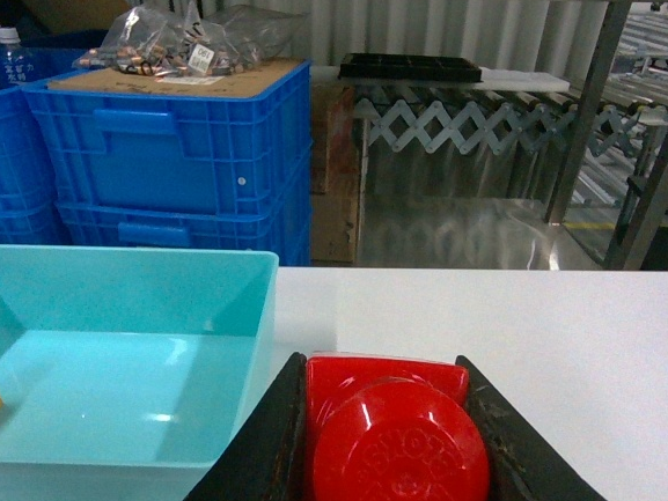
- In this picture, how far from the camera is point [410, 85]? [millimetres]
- Its depth is about 1498 mm.
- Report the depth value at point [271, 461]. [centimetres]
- 6.4 cm from the camera.
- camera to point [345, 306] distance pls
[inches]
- Roughly 21.7 in from the viewpoint.
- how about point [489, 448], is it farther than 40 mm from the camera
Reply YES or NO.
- YES.
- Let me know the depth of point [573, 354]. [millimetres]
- About 498 mm.
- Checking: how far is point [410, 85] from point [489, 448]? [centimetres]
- Looks like 154.8 cm.
